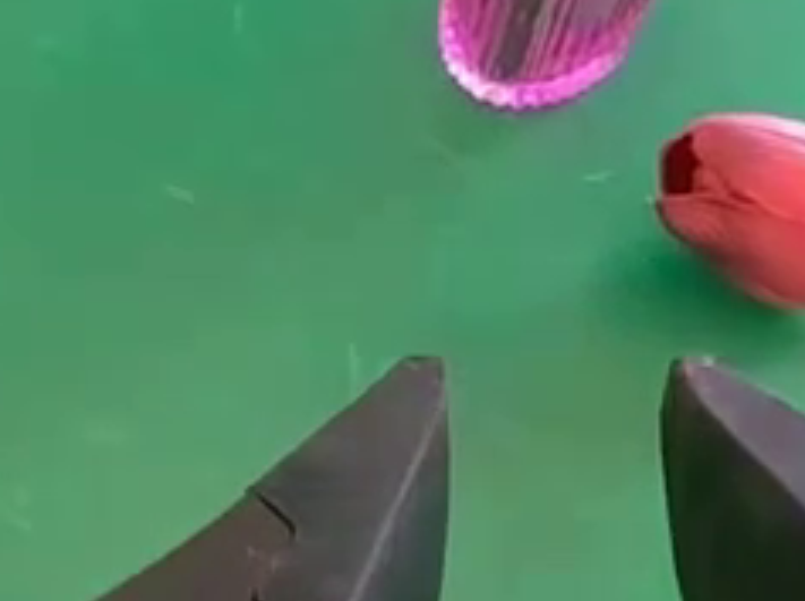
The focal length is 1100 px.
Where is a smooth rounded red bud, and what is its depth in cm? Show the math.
Pixel: (772, 208)
Edge pixels: (751, 292), (790, 120)
Size in the image = √((790 - 751)² + (292 - 120)²) = 176 px
True size ≈ 3.6 cm
Distance from the camera = focal length × true size / size in the image = 1100 × 3.6 / 176 = 22.5 cm
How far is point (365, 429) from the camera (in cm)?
8.9
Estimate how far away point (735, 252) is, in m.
0.223
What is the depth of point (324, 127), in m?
0.251
